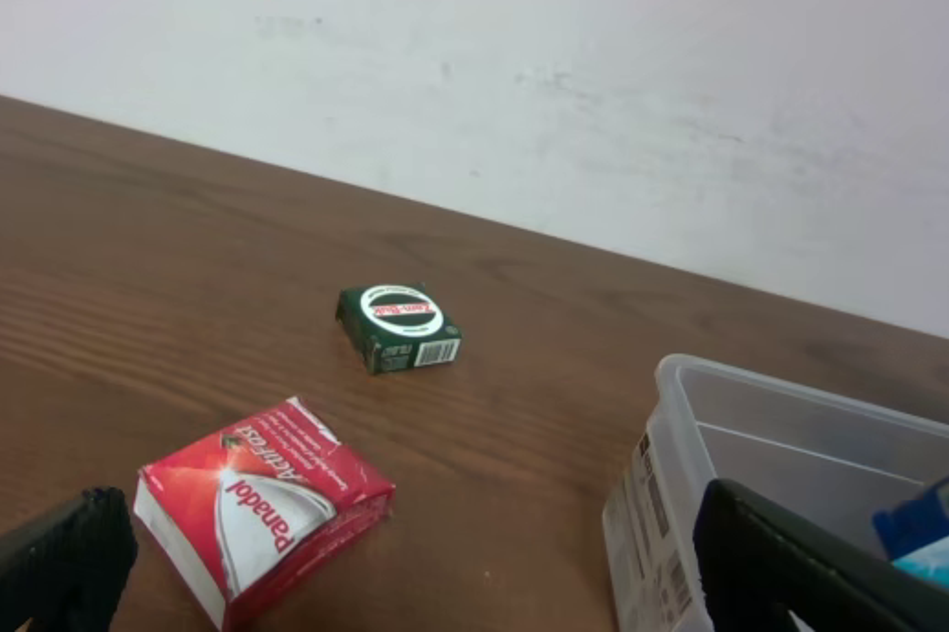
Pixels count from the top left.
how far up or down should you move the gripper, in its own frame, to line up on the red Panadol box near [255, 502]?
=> 4.1 inches down.
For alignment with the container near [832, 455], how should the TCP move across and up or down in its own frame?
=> 8.5 inches to the right and 4.9 inches down.
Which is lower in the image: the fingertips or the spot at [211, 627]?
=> The spot at [211, 627].
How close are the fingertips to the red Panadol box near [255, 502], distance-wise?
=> 6.3 inches.
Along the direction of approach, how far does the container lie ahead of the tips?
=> 6.3 inches.
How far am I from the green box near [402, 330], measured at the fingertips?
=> 11.0 inches.
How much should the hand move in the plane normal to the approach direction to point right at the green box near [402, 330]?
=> 0.1 inches to the right and 4.3 inches down.
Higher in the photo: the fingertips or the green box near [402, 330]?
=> The green box near [402, 330].
